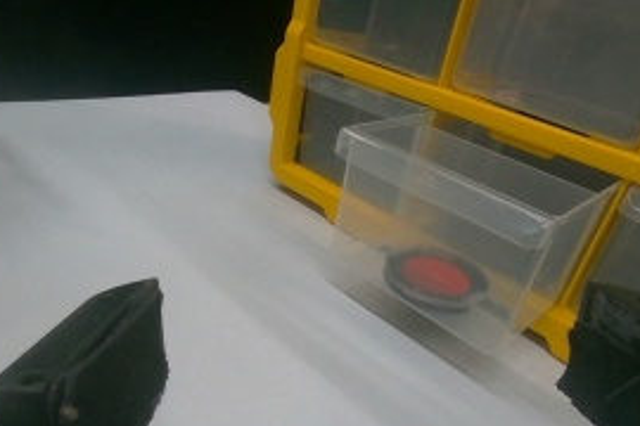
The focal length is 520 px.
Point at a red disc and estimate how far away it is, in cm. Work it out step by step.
Pixel: (432, 273)
Opposite edges: (436, 256), (436, 294)
Size in pixels = 294 − 256 = 38 px
True size ≈ 2.0 cm
Depth = focal length × true size ÷ size in pixels = 520 × 2.0 ÷ 38 = 27.4 cm
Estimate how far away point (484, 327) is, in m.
0.255
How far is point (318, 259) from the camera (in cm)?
35.7
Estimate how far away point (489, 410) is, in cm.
25.9
